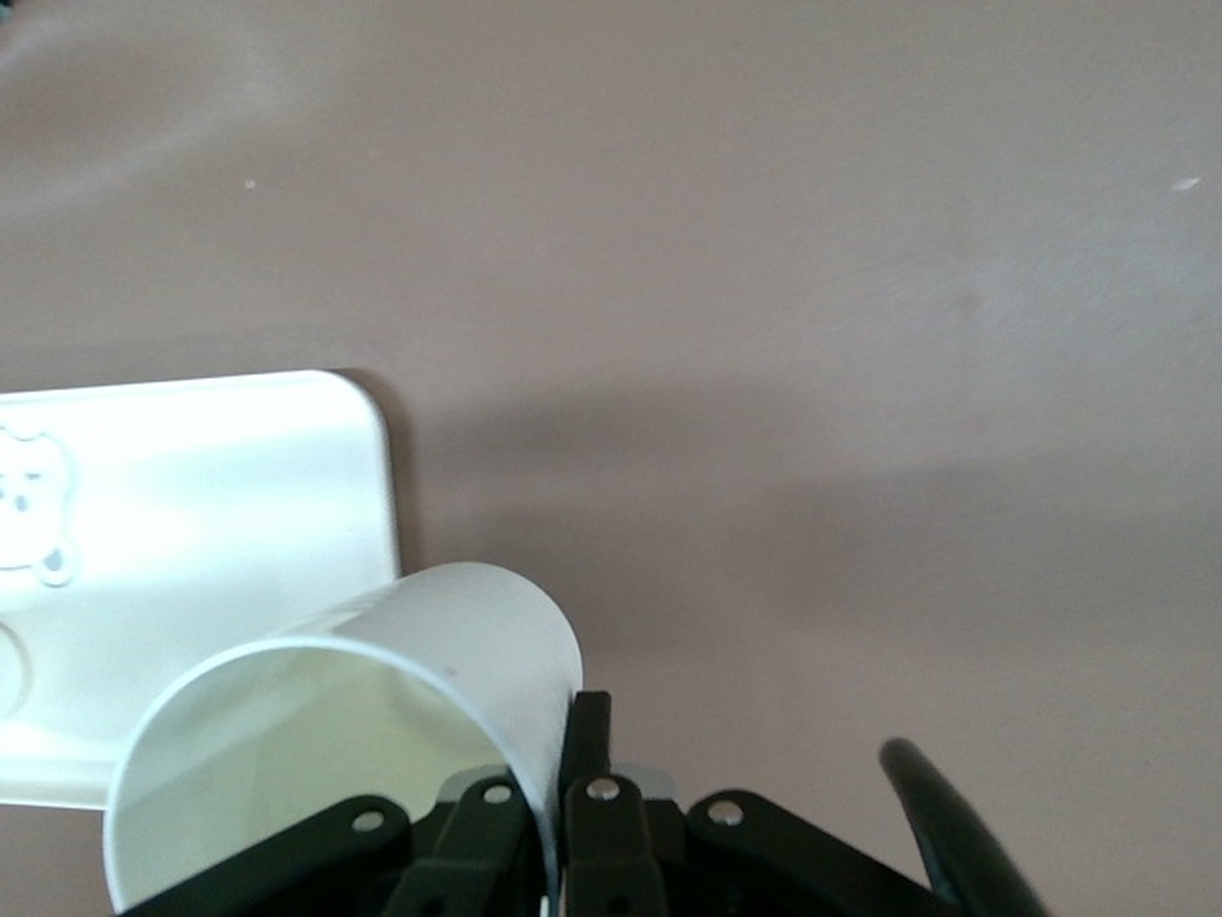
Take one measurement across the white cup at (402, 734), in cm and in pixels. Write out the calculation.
Actual size ≈ 7.7 cm
Opposite edges: (133, 741), (563, 730)
Size in the image = √((563 − 133)² + (741 − 730)²) = 430 px
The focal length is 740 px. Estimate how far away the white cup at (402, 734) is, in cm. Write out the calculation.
Distance = focal length × actual size / size in the image = 740 × 7.7 / 430 = 13.3 cm
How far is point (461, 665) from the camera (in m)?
0.133
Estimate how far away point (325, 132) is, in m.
0.330
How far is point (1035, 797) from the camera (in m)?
0.297
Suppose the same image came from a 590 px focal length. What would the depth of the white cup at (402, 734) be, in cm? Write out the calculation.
Distance = focal length × actual size / size in the image = 590 × 7.7 / 430 = 10.6 cm
